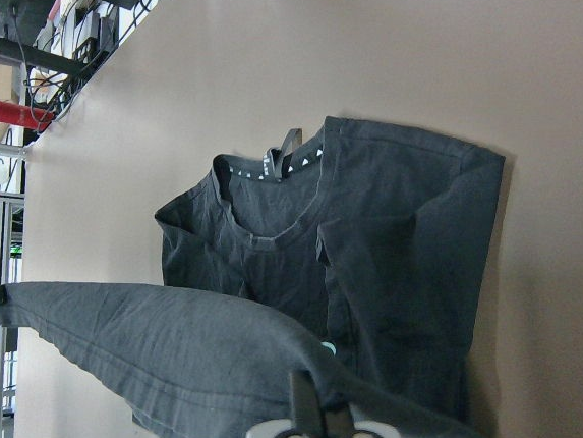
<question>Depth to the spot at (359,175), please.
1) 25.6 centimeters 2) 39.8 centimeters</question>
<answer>2)</answer>
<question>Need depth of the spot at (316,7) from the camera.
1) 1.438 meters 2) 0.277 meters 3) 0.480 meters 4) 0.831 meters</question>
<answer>3)</answer>
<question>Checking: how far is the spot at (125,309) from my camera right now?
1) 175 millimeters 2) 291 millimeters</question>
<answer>2)</answer>
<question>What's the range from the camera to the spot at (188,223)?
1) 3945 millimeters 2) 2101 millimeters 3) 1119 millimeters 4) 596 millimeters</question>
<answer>4)</answer>
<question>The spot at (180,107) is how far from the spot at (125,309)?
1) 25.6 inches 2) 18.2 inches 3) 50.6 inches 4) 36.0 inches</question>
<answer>2)</answer>
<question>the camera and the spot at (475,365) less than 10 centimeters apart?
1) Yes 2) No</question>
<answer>2)</answer>
